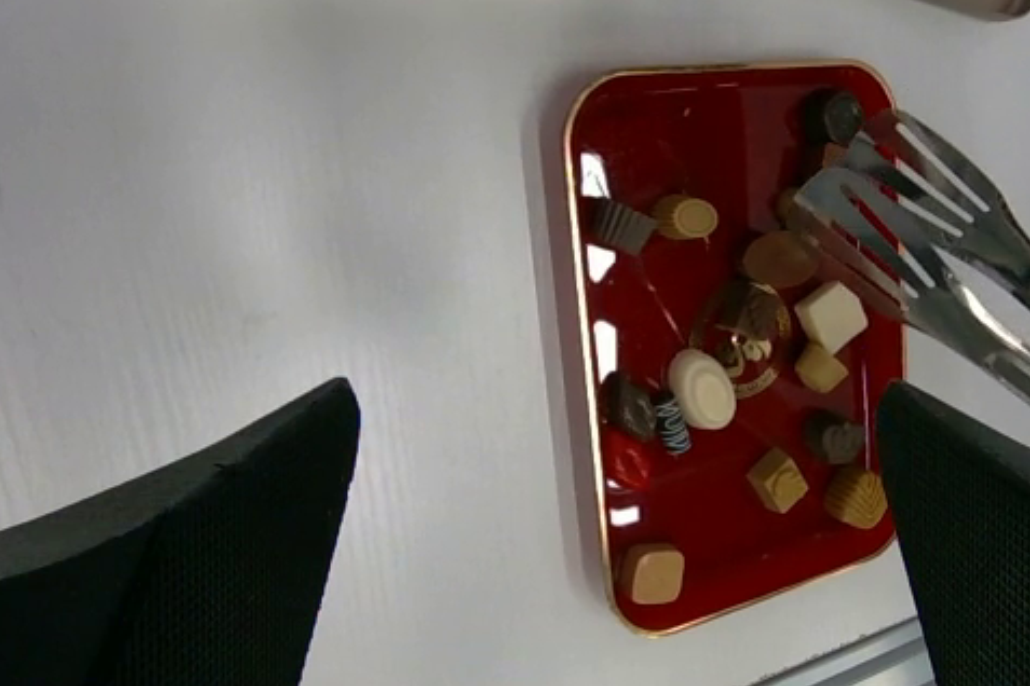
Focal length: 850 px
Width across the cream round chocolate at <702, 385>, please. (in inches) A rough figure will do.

1 in

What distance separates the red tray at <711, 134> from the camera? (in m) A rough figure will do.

0.37 m

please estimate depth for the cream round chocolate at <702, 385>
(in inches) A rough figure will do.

14 in

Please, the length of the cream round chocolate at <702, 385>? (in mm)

38 mm

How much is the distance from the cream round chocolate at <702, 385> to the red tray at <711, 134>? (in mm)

108 mm

